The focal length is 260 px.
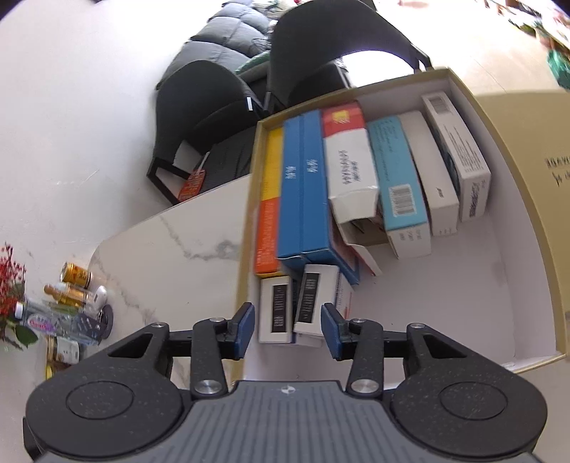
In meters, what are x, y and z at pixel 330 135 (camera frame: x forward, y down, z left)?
(0.249, -0.111, -0.043)

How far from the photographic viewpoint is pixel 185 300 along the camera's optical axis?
1.321ft

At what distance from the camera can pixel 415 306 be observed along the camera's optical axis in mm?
244

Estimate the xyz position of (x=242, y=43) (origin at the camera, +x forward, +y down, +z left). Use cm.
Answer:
(138.2, -135.6, 29.9)

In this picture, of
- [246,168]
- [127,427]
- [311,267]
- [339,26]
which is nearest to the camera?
[127,427]

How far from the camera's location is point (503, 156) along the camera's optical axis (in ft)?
0.505

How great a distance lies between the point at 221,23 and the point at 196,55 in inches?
23.99

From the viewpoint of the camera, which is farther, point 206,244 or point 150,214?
point 150,214

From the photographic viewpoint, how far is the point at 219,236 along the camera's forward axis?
422 millimetres

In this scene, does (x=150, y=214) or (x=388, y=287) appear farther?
(x=150, y=214)

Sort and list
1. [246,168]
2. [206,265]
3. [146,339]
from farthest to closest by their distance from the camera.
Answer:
1. [246,168]
2. [206,265]
3. [146,339]

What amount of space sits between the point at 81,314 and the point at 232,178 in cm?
69.3

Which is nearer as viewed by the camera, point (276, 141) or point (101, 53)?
point (276, 141)

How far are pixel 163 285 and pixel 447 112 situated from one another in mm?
499

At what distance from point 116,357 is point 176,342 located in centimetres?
2.6

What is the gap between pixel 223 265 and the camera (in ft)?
1.289

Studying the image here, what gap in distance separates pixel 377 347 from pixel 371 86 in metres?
0.276

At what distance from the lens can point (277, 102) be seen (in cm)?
74.9

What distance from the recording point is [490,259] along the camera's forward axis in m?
0.218

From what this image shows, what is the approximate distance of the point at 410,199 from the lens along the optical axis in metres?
0.213

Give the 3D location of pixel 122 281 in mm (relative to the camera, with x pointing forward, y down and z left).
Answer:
(523, 78, 376)

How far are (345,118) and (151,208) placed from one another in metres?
0.913

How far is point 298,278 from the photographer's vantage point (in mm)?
235
